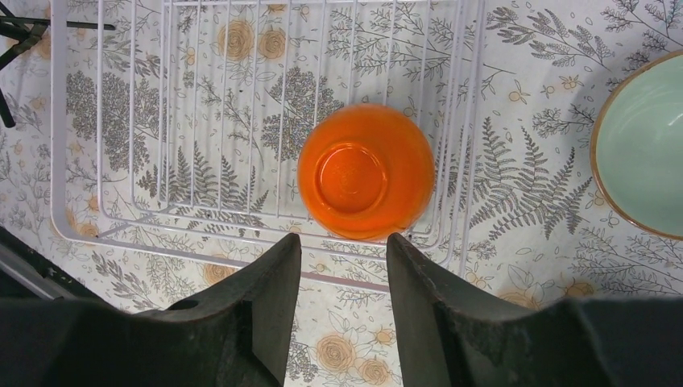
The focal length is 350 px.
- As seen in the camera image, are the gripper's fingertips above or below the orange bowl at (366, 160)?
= Below.
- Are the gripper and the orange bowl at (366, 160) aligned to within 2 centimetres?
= Nope.
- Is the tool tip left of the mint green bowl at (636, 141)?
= Yep.
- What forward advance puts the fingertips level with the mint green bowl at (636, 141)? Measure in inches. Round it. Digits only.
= 5
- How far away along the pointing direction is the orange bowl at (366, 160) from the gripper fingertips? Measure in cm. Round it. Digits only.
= 9
